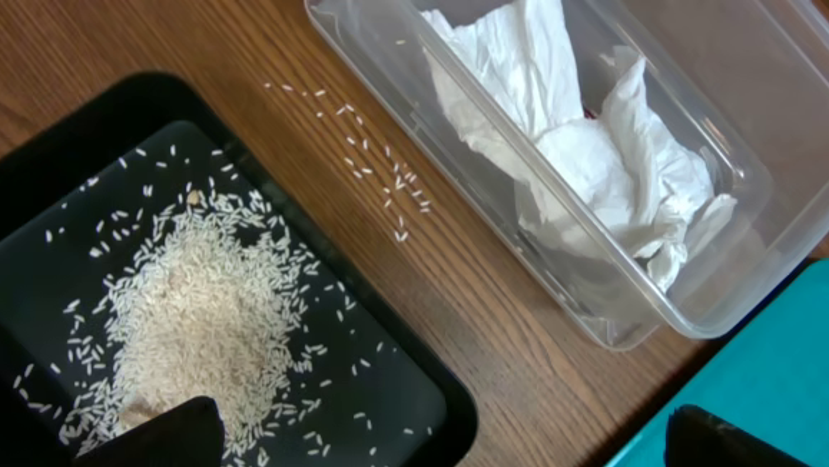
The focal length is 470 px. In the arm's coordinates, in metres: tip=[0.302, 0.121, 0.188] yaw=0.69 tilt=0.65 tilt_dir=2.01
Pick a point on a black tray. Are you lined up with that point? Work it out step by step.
Black tray: pixel (45, 186)
Spot straight below the gripper: (383, 367)
Error right in the image ~ -0.198 m
Error up in the image ~ 0.101 m
Image right, in the arm's axes = (cos(yaw), sin(yaw)) = (cos(0.69), sin(0.69)) = (0.771, 0.637)
Image up, in the arm's axes = (-sin(yaw), cos(yaw)) = (-0.637, 0.771)
Move = error right * image right + error up * image up = -0.198 * (0.771, 0.637) + 0.101 * (-0.637, 0.771) = (-0.217, -0.048) m
New position = tip + move = (0.302, 0.121) + (-0.217, -0.048) = (0.085, 0.073) m
Distance to move = sqrt((-0.217)**2 + (-0.048)**2) = 0.222 m
Lined up (within 0.02 m)? 0.222 >= 0.02, so no
